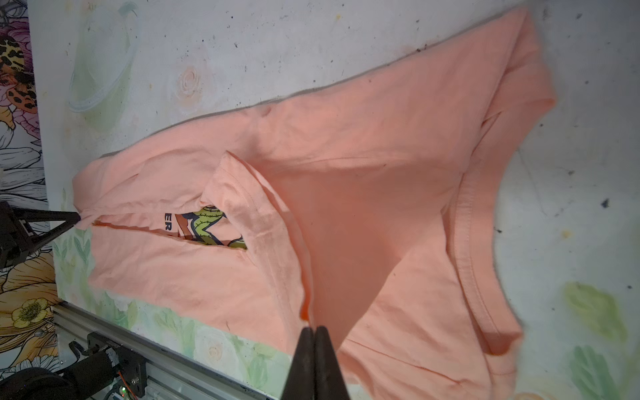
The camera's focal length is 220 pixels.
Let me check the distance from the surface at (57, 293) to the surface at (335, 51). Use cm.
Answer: 85.3 centimeters.
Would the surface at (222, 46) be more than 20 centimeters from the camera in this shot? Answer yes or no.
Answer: Yes.
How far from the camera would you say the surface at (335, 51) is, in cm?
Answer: 21.3 centimeters.
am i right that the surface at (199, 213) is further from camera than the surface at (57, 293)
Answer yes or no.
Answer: No.
